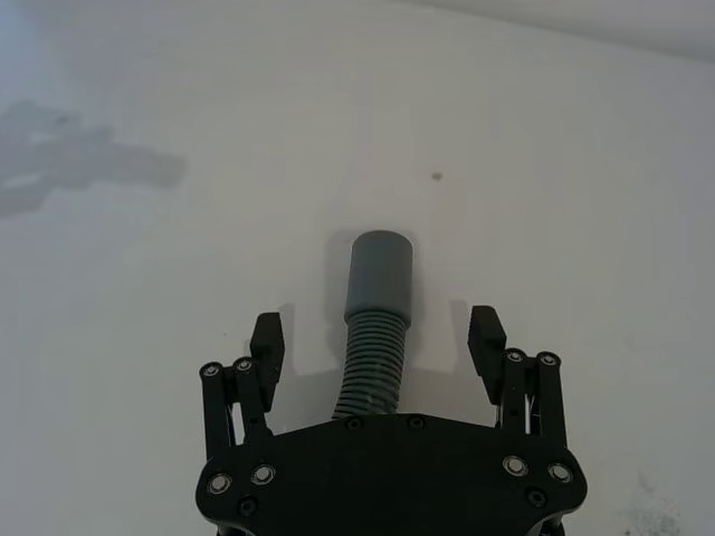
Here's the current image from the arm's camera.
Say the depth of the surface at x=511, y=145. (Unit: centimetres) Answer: 24.3 cm
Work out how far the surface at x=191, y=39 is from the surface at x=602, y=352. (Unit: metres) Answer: 0.336 m
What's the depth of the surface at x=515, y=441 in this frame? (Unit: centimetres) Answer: 11.1 cm
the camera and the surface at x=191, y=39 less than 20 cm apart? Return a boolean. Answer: false
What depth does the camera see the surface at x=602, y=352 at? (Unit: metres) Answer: 0.187 m
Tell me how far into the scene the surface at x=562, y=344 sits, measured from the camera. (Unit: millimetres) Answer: 189 mm
